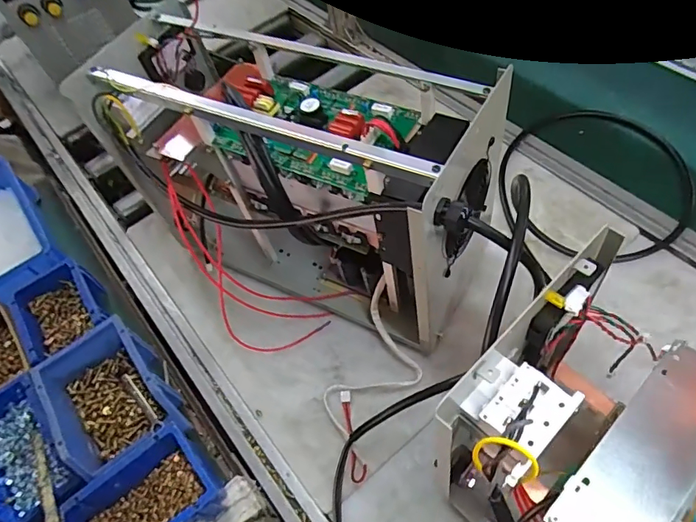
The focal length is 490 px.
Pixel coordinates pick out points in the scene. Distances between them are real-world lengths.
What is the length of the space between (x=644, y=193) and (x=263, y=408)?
66.6cm

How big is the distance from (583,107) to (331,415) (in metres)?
0.70

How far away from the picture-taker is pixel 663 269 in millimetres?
659

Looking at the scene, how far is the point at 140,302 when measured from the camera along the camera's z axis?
2.564 ft

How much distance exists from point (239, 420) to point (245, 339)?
11.0 centimetres

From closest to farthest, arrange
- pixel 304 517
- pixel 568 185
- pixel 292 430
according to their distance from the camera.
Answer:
1. pixel 304 517
2. pixel 292 430
3. pixel 568 185

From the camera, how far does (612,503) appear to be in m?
0.31

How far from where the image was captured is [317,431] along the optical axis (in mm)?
613

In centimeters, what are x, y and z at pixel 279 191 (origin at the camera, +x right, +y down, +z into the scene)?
(-7.4, -7.5, 54.1)

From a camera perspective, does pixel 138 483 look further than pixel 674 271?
No

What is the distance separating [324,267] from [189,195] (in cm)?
21.4

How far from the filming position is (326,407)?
2.041 ft

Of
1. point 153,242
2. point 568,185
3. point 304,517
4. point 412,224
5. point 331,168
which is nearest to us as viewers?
point 412,224

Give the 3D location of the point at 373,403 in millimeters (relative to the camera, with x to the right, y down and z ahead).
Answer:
(33, 185, 619)

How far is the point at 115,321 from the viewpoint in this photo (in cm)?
64.3

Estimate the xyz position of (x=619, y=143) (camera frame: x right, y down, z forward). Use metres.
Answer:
(0.458, -0.196, 0.804)

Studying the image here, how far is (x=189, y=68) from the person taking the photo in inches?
27.60

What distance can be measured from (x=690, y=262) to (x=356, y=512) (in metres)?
0.57

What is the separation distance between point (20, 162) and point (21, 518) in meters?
1.07

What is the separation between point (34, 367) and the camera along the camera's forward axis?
0.61m

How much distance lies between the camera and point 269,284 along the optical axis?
77.2 cm

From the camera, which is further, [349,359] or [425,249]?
[349,359]
